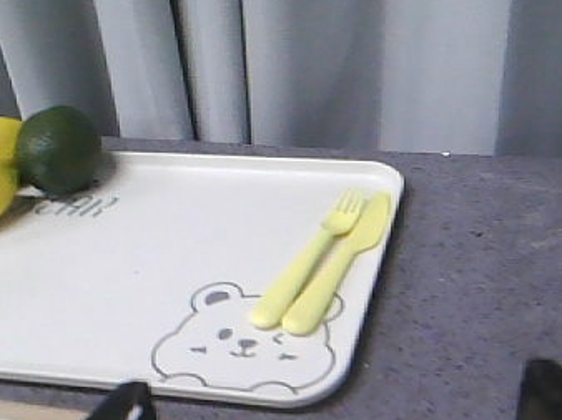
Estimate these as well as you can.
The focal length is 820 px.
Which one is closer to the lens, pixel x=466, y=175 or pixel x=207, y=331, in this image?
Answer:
pixel x=207, y=331
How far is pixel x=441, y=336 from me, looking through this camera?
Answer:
approximately 0.50 m
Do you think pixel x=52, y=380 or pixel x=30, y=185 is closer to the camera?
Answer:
pixel x=52, y=380
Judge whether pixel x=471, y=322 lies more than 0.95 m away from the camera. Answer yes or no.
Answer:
no
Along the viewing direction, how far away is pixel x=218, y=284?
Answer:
approximately 0.56 m
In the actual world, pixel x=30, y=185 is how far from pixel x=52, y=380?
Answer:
approximately 0.23 m
